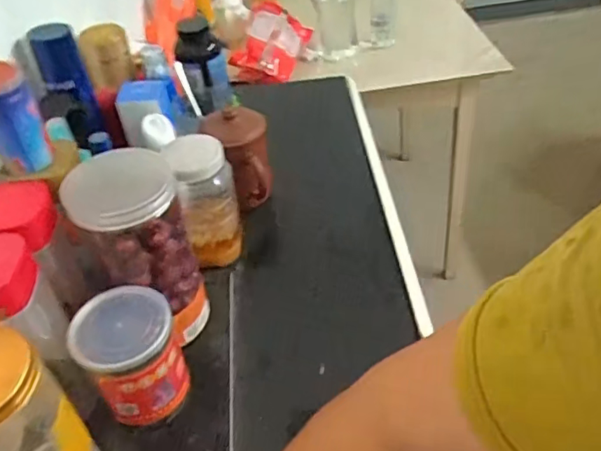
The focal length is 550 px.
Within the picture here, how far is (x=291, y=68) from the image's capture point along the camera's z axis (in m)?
1.438

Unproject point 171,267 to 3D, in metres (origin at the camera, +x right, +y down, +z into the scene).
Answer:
(-0.127, 0.041, 0.539)

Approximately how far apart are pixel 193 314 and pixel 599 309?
1.556 feet

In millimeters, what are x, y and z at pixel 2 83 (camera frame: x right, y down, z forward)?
(-250, -119, 458)

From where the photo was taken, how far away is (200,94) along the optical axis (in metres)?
0.860

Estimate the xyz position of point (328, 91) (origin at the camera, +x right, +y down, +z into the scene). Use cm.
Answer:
(5.3, -25.5, 103.8)

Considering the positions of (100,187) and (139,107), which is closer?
(100,187)

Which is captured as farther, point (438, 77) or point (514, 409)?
point (438, 77)

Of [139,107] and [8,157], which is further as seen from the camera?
[139,107]

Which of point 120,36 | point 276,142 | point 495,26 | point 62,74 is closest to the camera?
point 62,74

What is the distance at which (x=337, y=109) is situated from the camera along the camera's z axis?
42.25 inches

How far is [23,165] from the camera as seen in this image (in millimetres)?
499

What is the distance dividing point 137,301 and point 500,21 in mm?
2450

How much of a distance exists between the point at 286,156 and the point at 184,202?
54.3 cm

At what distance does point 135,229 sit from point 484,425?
1.141ft

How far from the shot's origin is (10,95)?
1.513 ft

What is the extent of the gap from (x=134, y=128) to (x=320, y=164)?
531 mm

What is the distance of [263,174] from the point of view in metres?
0.726

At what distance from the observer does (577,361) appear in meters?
0.213

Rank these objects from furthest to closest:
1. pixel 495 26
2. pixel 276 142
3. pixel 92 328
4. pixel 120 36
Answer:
pixel 495 26 → pixel 276 142 → pixel 120 36 → pixel 92 328

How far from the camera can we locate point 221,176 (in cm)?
63.7

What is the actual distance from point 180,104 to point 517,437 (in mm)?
757

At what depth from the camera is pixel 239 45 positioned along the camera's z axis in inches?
60.29
